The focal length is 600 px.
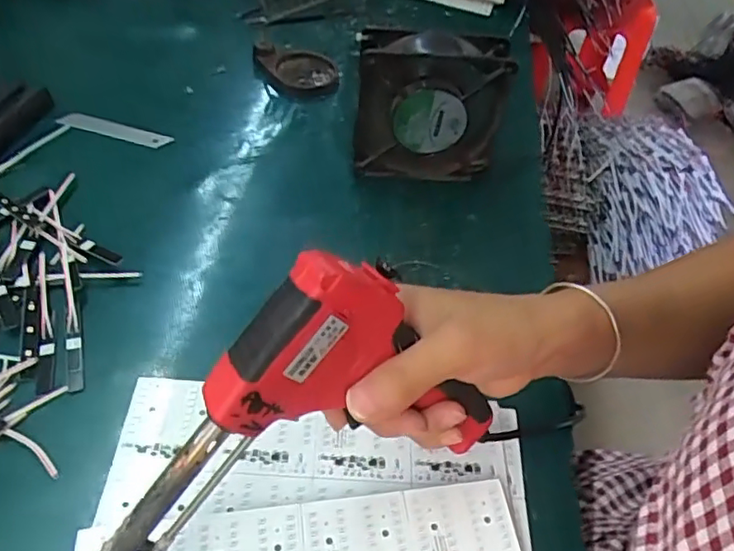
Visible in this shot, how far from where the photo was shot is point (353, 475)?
34.8 centimetres

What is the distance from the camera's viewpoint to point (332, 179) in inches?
20.59

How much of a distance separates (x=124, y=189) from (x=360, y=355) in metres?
0.305

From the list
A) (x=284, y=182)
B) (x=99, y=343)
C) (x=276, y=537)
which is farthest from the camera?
(x=284, y=182)

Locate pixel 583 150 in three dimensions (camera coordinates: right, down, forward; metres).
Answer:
(0.380, -0.219, 1.048)

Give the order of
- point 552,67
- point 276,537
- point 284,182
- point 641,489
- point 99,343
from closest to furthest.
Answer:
point 276,537
point 99,343
point 641,489
point 284,182
point 552,67

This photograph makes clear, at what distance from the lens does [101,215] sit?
45.6cm

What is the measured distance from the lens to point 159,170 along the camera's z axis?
50.2cm

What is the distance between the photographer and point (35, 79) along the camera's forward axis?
75.3 centimetres

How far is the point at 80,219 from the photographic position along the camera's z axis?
0.456m

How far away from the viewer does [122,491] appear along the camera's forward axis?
0.330 m

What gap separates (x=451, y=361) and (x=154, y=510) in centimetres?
14.4

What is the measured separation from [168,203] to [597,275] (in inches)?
31.14

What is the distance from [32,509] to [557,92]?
96.6 cm

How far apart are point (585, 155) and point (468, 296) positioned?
0.842 metres

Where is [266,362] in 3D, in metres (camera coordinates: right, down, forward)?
(-0.041, 0.036, 0.243)

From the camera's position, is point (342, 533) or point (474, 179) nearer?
point (342, 533)

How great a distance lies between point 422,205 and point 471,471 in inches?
9.22

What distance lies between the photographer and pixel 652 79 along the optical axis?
1.907 m

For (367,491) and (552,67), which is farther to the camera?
(552,67)

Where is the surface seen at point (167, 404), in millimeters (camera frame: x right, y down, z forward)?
(-122, 79, 363)

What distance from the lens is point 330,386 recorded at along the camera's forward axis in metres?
0.264
